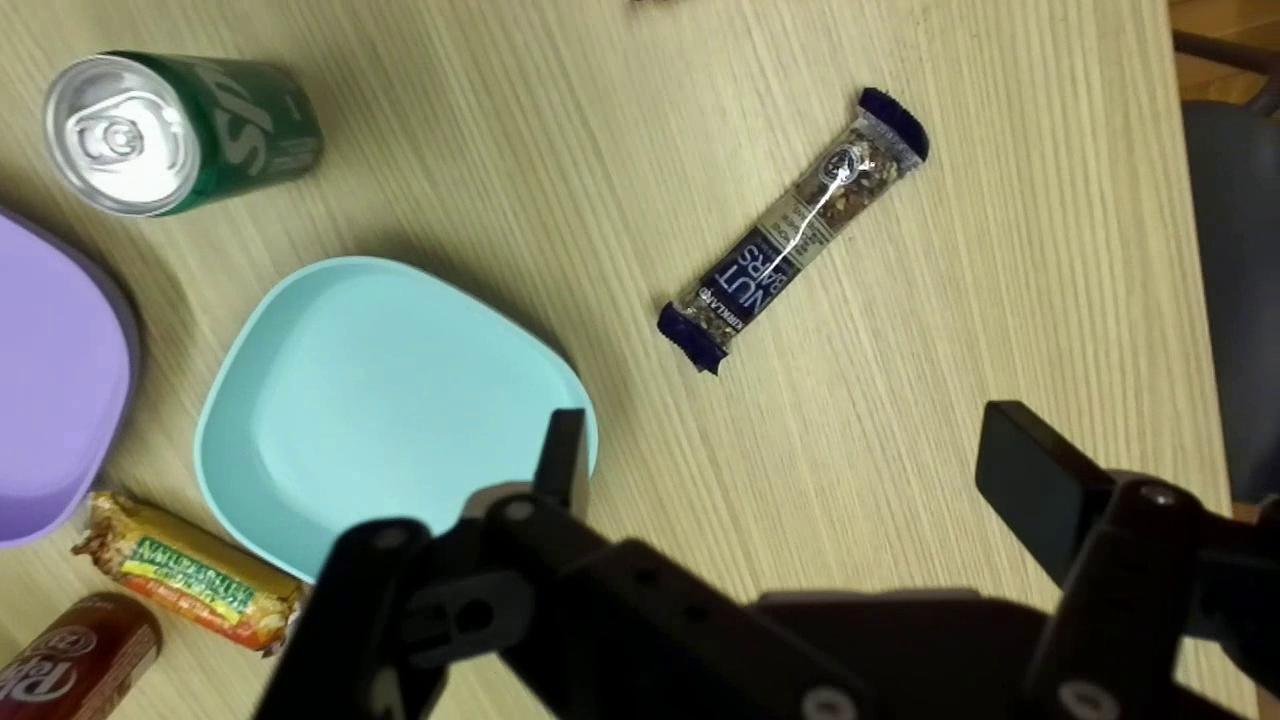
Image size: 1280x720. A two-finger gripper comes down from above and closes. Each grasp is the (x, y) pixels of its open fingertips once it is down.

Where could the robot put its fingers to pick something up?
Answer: [[145, 27], [198, 236]]

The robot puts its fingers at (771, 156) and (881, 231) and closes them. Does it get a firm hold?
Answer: Yes

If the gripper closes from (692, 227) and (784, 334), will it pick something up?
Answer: Yes

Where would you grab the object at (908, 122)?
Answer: [[749, 197], [825, 271]]

